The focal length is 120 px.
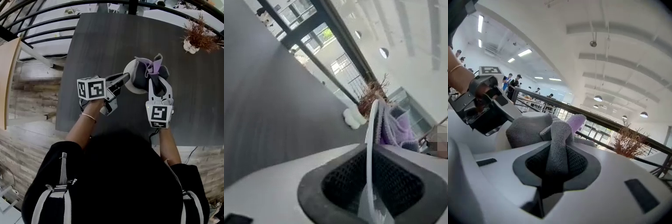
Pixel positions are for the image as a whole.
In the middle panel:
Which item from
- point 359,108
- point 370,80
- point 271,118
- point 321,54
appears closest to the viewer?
point 271,118

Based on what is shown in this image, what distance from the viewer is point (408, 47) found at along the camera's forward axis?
15.191 feet

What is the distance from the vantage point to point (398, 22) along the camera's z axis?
3.896 meters

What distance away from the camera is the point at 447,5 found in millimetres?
1506

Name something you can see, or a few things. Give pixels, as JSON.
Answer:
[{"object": "plate", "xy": [371, 139]}]

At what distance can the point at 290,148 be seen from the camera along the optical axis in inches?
9.87

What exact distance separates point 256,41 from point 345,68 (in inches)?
294.58

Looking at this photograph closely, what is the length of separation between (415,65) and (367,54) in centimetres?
308.5

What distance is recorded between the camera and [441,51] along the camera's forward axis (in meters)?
2.896

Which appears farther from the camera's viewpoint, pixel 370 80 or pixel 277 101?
pixel 370 80

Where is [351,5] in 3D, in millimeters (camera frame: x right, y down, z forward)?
(560, -5872, 5328)

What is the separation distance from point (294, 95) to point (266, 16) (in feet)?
26.758

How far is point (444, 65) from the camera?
126.00 inches

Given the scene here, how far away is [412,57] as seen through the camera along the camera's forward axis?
4808 millimetres

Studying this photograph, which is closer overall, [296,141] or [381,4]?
[296,141]

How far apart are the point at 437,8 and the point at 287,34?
3984 mm

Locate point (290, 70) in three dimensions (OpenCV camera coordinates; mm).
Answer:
(-161, -138, 421)

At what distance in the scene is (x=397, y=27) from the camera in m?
4.211
